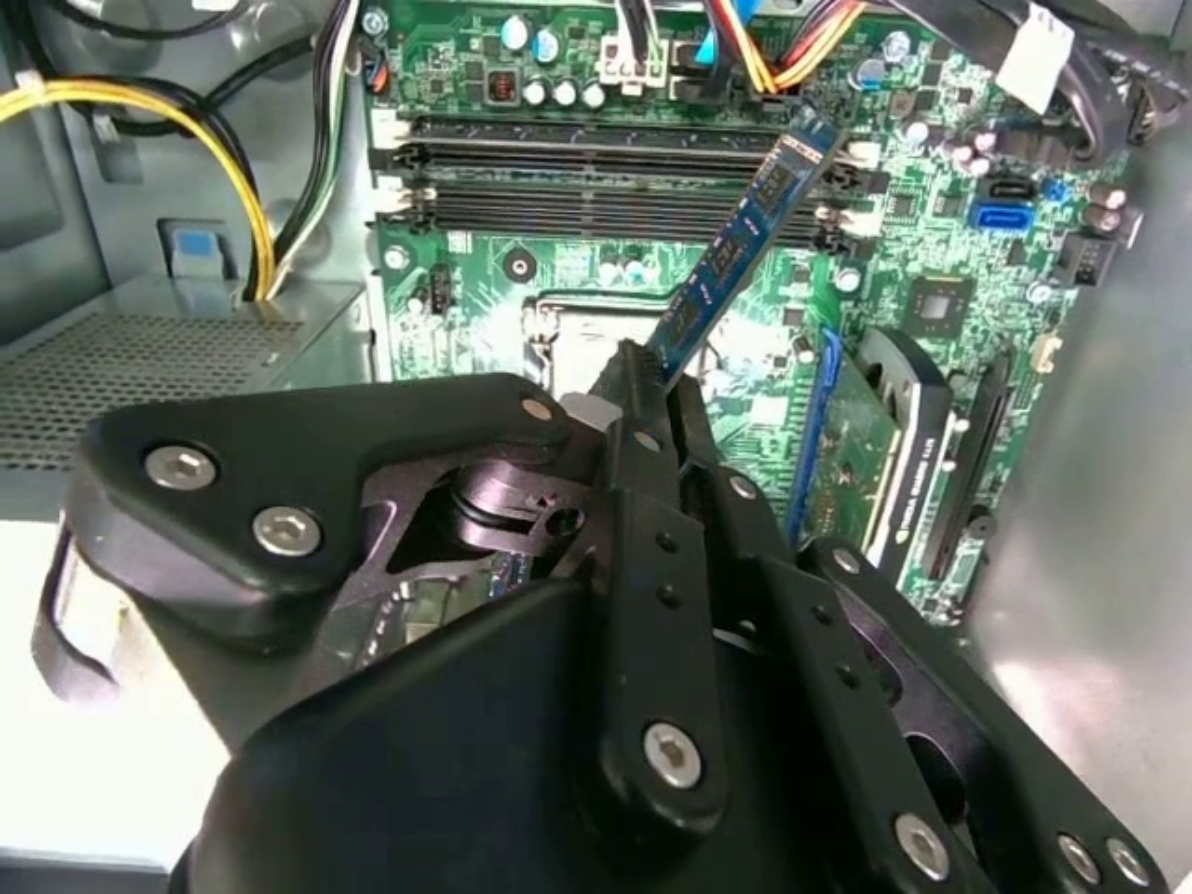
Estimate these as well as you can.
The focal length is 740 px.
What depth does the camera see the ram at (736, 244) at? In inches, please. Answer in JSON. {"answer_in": 6.4}
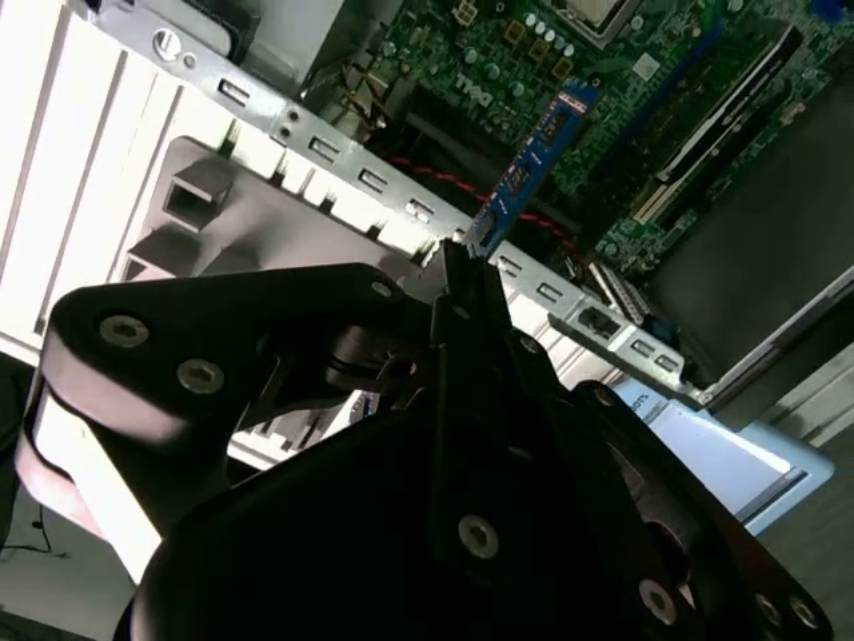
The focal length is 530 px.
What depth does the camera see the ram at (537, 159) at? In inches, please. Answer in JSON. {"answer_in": 6.0}
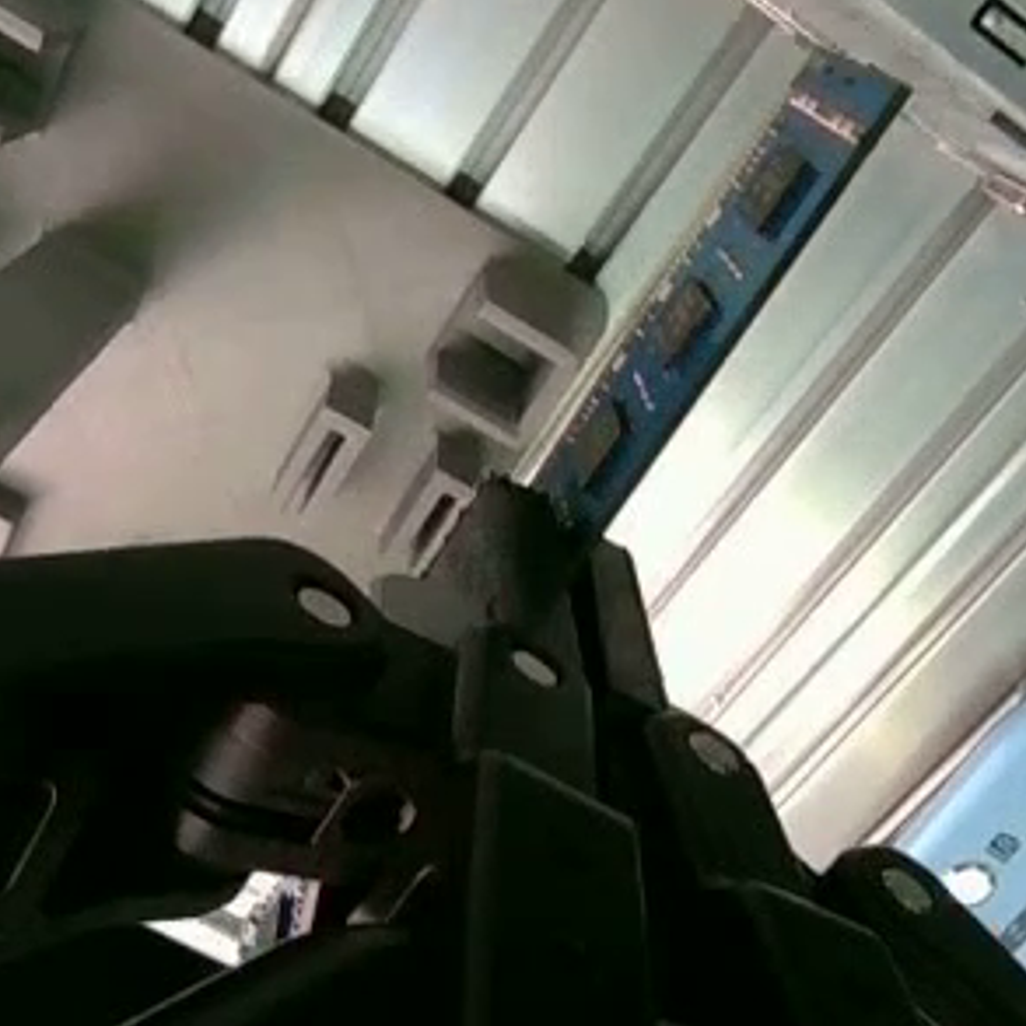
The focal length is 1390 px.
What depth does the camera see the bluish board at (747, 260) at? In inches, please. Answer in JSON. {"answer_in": 6.1}
